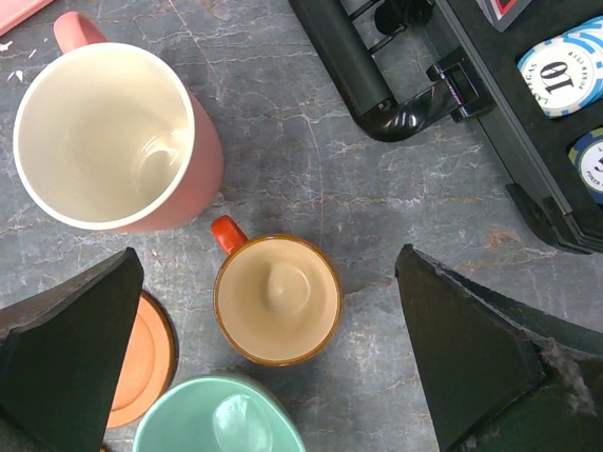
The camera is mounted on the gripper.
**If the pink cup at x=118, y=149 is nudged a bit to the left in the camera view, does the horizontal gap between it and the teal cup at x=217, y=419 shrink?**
no

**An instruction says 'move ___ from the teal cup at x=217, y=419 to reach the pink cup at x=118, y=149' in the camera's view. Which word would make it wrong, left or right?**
right

